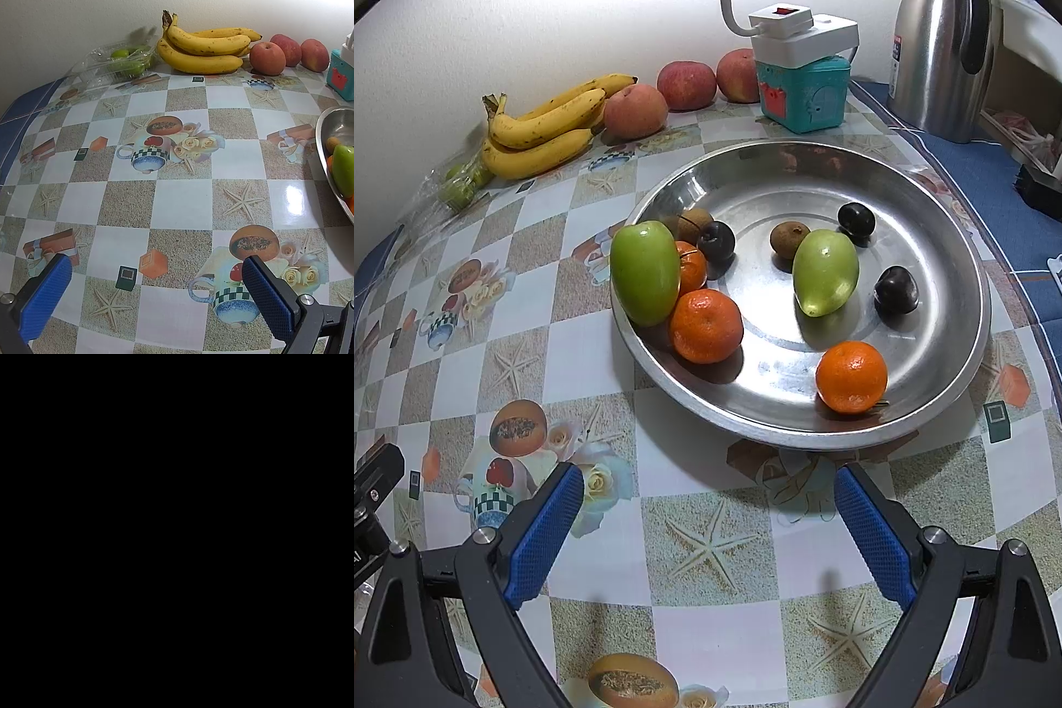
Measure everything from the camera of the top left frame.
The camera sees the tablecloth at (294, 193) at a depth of 8 in.
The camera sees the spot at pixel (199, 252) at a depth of 8 in.
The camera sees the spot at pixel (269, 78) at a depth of 13 in.
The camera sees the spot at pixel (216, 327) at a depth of 6 in.
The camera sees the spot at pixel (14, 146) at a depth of 14 in.
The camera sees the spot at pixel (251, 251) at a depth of 7 in.
